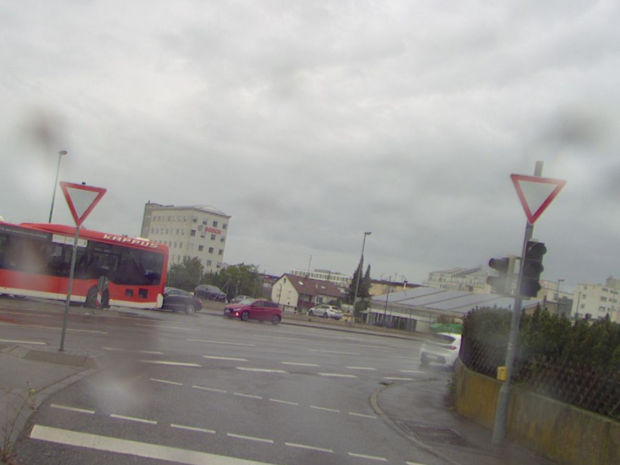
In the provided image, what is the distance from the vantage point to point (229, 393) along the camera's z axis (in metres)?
10.4

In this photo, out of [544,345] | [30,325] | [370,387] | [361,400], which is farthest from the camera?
[370,387]

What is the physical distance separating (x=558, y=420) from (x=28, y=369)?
7.75m

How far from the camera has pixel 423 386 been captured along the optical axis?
18271 millimetres

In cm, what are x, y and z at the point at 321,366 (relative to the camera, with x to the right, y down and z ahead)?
(33, 389, 1922)

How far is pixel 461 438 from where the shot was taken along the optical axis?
12.8 m

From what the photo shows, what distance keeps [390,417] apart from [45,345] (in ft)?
23.2

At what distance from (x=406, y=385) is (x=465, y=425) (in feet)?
19.4

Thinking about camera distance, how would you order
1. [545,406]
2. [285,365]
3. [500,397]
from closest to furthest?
1. [545,406]
2. [500,397]
3. [285,365]

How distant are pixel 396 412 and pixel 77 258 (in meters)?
17.2

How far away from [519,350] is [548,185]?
2.68 m

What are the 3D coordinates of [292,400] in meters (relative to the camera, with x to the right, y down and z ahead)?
(-0.32, 2.87, 11.21)

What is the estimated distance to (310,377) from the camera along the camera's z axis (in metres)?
16.1

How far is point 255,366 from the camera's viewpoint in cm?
1581

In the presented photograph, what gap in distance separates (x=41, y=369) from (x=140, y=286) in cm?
1797

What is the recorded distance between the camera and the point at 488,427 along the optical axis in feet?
38.1

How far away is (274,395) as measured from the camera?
11.4 m

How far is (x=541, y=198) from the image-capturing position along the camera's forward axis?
1034 cm

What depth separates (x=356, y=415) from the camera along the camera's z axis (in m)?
11.0

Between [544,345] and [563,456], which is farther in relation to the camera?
[544,345]

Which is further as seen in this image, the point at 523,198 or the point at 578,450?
the point at 523,198

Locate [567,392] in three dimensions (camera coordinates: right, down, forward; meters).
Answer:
(3.76, 2.28, 9.77)

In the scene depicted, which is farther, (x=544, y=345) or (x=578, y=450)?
(x=544, y=345)
